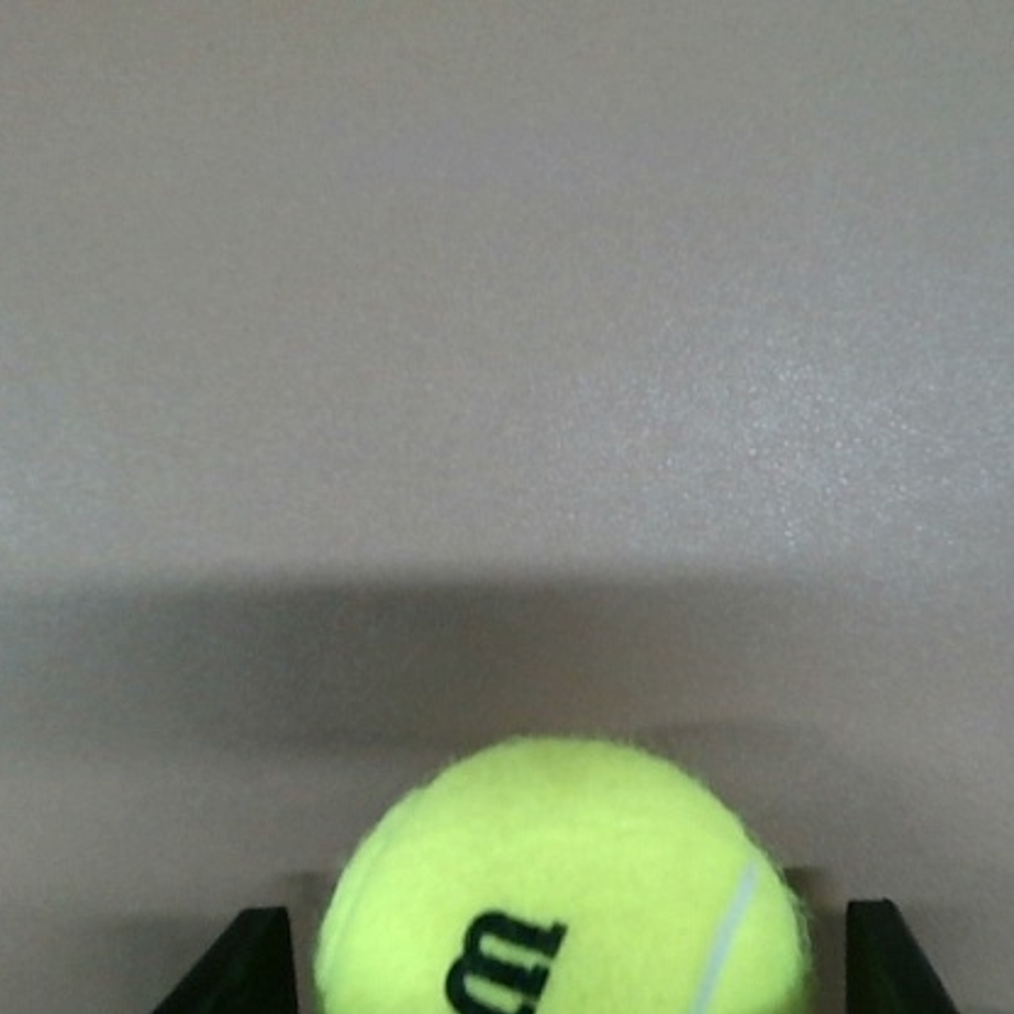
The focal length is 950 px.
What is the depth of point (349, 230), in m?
0.158
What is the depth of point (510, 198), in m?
0.158
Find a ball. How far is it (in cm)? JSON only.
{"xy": [561, 956], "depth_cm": 10.8}
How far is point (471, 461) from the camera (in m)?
0.159
